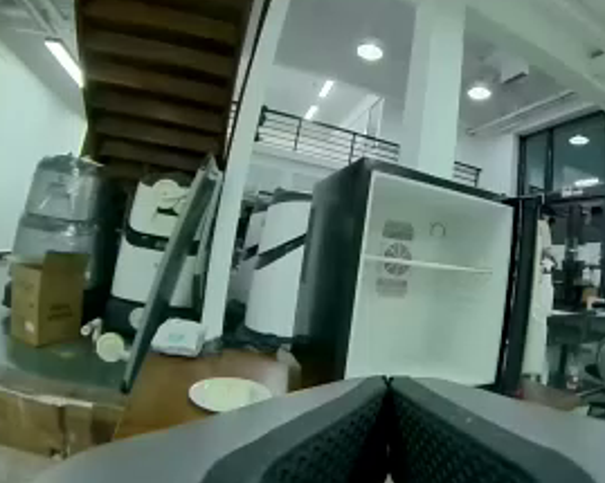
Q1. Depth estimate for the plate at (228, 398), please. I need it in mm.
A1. 673 mm.

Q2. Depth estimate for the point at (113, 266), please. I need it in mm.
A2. 2998 mm.

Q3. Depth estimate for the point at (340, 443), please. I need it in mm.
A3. 87 mm.

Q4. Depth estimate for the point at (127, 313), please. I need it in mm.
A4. 2841 mm.

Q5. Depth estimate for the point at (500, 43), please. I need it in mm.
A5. 2615 mm.

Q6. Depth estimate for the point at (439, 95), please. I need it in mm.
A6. 2164 mm.

